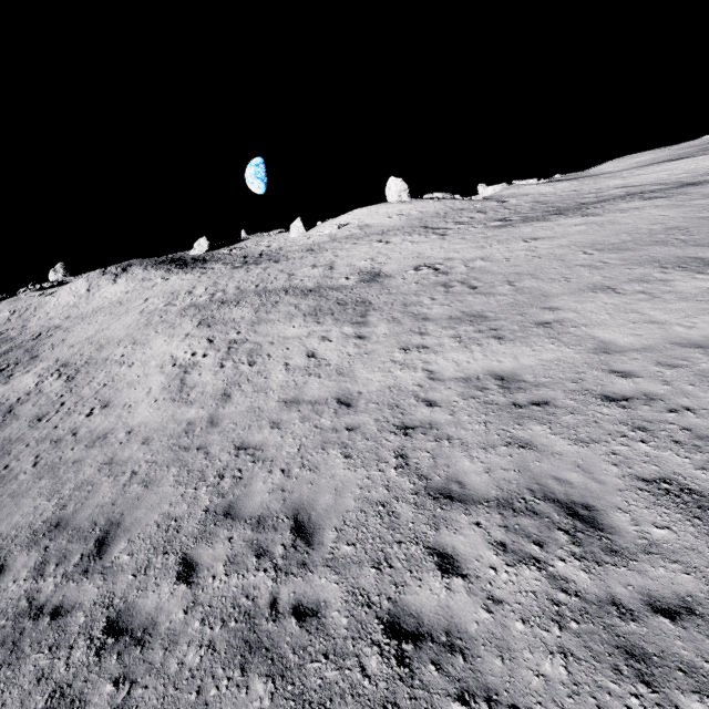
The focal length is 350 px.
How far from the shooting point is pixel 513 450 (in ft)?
21.0

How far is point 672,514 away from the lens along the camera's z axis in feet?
15.1

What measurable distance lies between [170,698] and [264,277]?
27.4m

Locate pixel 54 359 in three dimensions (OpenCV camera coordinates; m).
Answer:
(-18.25, 0.30, 21.59)

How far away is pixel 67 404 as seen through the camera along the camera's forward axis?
14758 millimetres

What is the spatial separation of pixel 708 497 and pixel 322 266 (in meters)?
24.9

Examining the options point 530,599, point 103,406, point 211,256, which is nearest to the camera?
point 530,599

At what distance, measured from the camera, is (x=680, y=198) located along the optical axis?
1847 centimetres

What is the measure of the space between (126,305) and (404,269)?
26999mm

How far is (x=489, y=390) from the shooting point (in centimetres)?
838

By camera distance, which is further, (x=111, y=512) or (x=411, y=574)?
(x=111, y=512)

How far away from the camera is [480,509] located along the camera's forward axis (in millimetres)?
5426

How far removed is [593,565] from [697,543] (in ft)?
4.05

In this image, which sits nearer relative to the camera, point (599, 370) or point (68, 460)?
point (599, 370)

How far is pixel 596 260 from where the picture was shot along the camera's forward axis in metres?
13.8

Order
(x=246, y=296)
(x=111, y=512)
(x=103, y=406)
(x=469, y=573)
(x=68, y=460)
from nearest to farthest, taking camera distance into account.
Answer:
(x=469, y=573) → (x=111, y=512) → (x=68, y=460) → (x=103, y=406) → (x=246, y=296)

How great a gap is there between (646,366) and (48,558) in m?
12.7

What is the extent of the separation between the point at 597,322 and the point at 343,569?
9.25 m

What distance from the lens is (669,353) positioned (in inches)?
308

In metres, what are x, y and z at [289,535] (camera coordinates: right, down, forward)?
(-1.07, 3.00, 5.88)

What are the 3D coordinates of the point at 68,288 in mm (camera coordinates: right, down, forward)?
(-34282, -7891, 42438)

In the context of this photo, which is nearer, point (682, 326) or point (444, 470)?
point (444, 470)

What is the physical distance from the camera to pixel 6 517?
27.4 feet
